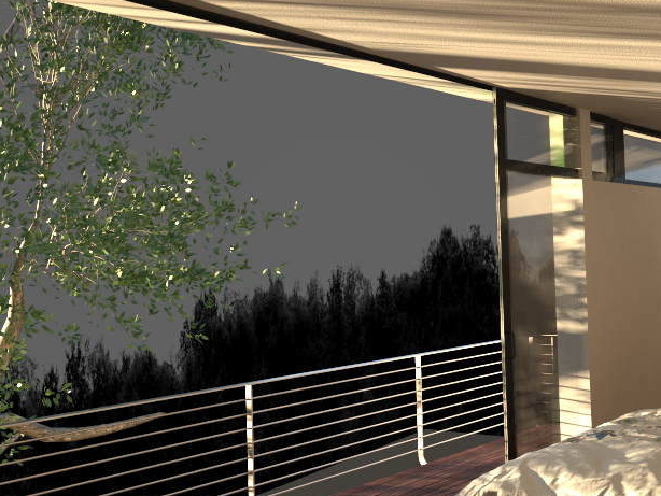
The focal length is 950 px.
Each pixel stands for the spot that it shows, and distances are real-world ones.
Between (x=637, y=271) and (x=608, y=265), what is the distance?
53 cm

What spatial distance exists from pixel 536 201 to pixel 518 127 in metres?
0.50

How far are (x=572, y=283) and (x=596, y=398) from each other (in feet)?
2.81

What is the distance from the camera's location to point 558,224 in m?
6.24

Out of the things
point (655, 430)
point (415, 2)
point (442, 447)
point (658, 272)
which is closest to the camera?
point (415, 2)

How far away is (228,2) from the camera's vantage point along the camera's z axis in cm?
368

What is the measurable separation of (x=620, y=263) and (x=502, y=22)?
395 cm

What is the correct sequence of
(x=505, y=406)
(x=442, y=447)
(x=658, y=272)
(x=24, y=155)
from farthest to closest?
(x=442, y=447) > (x=24, y=155) > (x=658, y=272) > (x=505, y=406)

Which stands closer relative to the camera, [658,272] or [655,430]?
[655,430]

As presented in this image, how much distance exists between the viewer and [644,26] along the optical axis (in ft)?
10.3

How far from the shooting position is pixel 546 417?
237 inches

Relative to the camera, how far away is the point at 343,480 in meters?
37.1

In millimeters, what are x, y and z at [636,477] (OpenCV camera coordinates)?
(1186, 893, 3608)

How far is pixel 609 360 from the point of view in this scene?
6.70 meters

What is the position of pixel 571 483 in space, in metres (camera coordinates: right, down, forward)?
(0.95, 0.94, 3.72)

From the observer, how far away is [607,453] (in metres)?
4.05

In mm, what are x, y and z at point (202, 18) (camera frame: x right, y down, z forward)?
(-527, -959, 4046)

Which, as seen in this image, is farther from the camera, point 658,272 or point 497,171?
point 658,272

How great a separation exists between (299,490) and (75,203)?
100ft

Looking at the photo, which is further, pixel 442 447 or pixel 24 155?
pixel 442 447

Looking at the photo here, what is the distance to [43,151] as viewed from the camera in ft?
27.2

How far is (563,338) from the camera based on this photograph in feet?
20.5

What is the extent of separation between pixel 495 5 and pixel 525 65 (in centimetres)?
147
